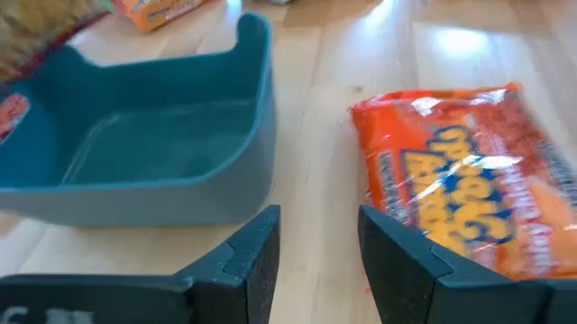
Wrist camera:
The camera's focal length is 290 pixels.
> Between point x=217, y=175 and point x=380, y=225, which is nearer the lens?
point x=380, y=225
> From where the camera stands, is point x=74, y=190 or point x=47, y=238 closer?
point x=74, y=190
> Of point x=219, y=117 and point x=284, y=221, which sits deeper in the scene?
point x=219, y=117
